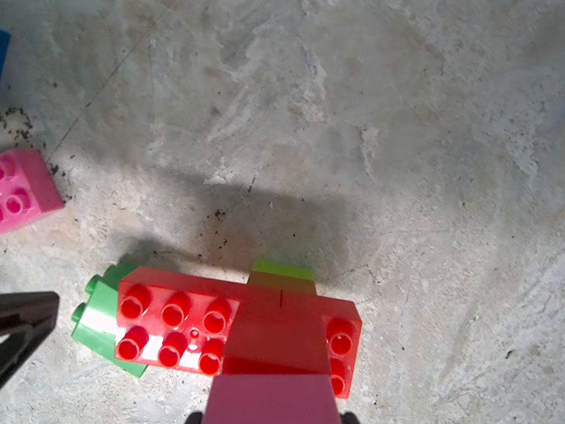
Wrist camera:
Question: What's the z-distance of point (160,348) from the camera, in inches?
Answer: 5.4in

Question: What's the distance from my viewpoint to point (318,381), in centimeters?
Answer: 9.4cm

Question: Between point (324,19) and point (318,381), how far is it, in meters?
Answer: 0.155m

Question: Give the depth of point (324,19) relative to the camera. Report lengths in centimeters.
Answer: 18.2cm

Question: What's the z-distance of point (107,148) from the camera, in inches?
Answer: 7.4in

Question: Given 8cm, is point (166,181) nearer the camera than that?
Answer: no

